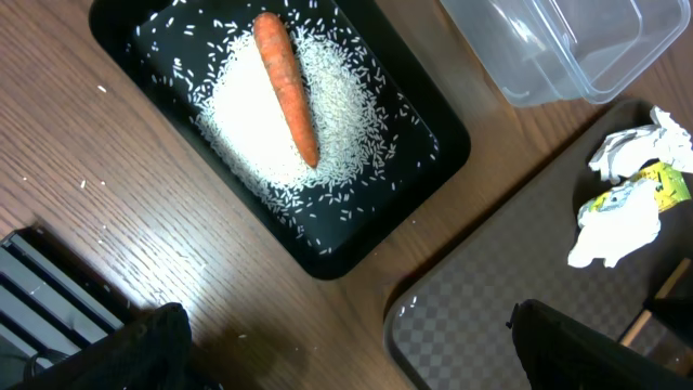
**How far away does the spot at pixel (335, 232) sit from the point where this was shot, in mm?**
326

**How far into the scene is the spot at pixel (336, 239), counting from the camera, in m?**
0.327

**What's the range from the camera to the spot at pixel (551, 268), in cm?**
38.7

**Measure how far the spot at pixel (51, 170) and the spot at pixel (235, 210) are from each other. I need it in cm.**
14.2

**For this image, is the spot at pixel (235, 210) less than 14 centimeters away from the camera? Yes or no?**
No

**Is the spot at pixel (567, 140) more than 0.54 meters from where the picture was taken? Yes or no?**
No

